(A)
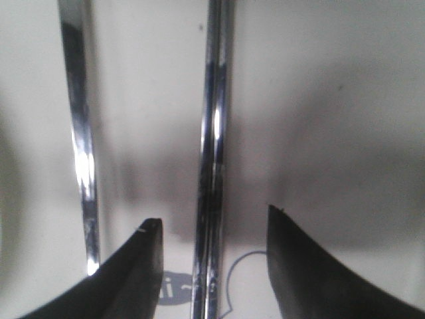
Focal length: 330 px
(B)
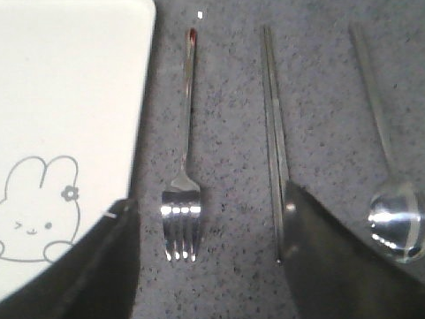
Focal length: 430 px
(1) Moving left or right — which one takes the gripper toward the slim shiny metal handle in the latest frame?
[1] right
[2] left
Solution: 1
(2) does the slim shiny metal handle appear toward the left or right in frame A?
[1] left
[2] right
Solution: 1
